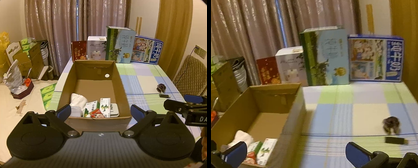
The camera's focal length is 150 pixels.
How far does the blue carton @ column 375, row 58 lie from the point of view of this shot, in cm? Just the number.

68.7

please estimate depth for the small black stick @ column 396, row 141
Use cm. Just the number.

39.3

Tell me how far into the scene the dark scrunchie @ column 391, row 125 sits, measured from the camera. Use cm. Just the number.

42.6

